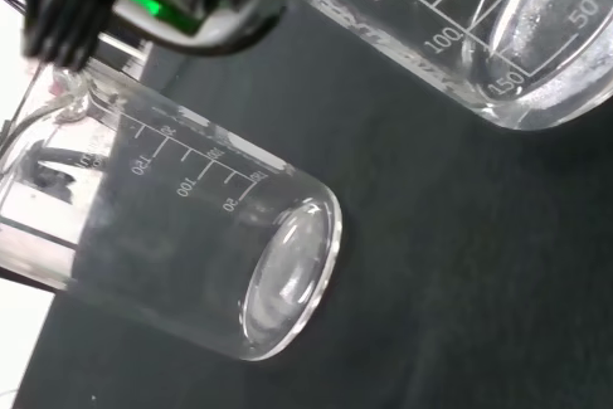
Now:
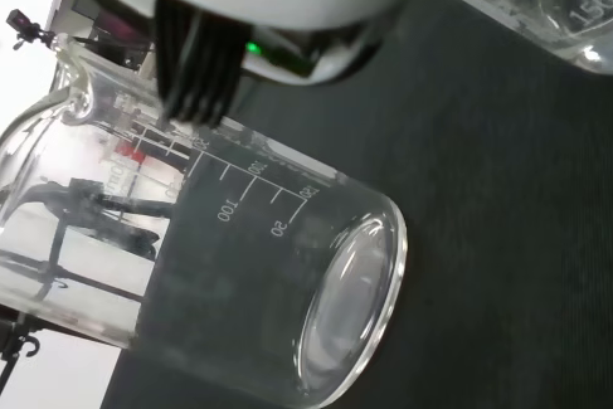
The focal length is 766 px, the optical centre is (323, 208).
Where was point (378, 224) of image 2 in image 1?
[317, 207]
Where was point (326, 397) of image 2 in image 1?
[268, 350]
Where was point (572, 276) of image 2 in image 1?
[466, 270]
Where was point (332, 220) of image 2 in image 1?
[277, 201]
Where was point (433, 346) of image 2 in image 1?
[358, 315]
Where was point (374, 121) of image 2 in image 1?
[316, 111]
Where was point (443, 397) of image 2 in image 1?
[364, 355]
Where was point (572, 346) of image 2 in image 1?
[461, 323]
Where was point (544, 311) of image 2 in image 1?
[444, 295]
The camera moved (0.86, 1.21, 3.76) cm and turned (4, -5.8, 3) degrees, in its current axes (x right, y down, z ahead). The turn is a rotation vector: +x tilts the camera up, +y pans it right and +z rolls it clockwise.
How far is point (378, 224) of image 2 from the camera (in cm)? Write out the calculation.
Match in image 1: (317, 207)
Lens distortion: small
Corrected for the turn = (317, 207) rotated by (-4, 5.8, -3) degrees = (396, 259)
Shift in y = 259 - 224 = 35 px
Pixels from centre = 259 - 208 = 51 px
Depth = (focal length * move down - pixels from centre * move ahead) / shift = (766 * 1.21 - 51 * 3.76) / 35 = (926.86 - 191.76) / 35 = 735.1 / 35 = 21.0 cm
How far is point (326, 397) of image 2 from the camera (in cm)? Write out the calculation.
Match in image 1: (268, 350)
Lens distortion: small
Corrected for the turn = (268, 350) rotated by (-4, 5.8, -3) degrees = (354, 407)
Shift in x = 354 - 326 = 28 px
Pixels from centre = 354 - 323 = 31 px
Depth = (focal length * move right - pixels from centre * move ahead) / shift = (766 * 0.86 - 31 * 3.76) / 28 = (658.76 - 116.56) / 28 = 542.2 / 28 = 19.4 cm
